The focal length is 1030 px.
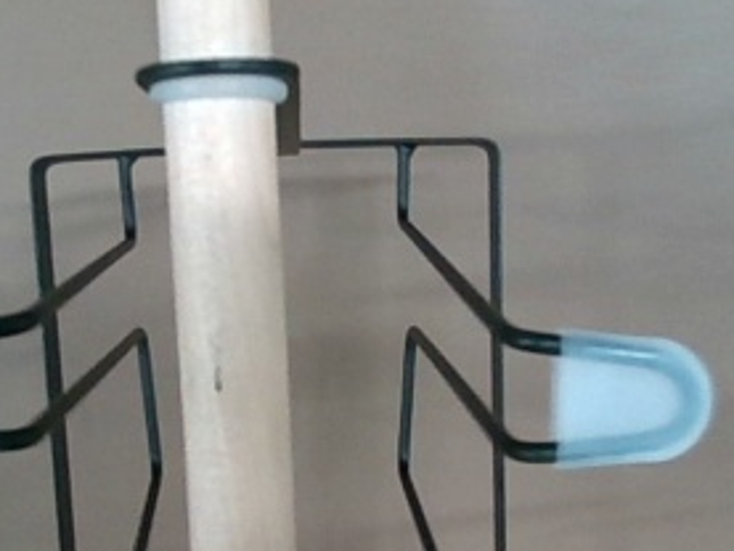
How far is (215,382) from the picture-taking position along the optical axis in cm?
12.3

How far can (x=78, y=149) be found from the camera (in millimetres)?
376

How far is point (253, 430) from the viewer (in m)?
0.125

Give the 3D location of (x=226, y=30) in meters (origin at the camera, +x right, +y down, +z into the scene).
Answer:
(-0.016, -0.028, 0.119)

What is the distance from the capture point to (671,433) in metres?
0.152

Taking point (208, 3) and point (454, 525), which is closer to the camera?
point (208, 3)

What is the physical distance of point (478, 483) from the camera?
15.30 inches

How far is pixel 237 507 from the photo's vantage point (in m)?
0.124

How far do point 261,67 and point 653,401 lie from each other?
7.6 centimetres

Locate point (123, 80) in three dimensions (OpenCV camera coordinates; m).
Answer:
(-0.088, -0.070, 0.373)

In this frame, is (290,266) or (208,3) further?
(290,266)

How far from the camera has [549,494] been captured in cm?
38.9

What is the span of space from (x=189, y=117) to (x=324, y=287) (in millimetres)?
261

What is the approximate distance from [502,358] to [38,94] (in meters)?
0.194

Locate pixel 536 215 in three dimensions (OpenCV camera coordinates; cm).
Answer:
(6.1, -2.1, 37.6)

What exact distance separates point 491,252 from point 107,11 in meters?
0.163

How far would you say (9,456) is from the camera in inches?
15.41

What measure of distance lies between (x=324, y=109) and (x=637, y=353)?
23.8 cm

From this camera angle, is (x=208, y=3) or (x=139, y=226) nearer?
(x=208, y=3)

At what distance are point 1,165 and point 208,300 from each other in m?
0.283

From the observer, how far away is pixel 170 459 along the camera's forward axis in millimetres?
390
